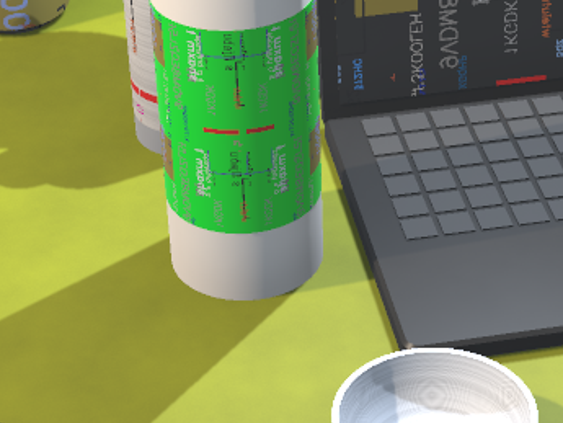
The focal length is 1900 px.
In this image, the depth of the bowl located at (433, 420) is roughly 32.9 inches.
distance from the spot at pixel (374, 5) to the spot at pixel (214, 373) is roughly 9.2 inches
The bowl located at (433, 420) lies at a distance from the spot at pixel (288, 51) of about 6.9 inches.
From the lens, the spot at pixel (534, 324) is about 34.5 inches away.
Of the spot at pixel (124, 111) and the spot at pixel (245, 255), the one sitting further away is the spot at pixel (124, 111).
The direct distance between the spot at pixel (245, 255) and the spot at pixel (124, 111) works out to 7.5 inches.
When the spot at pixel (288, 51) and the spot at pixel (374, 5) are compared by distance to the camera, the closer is the spot at pixel (288, 51).
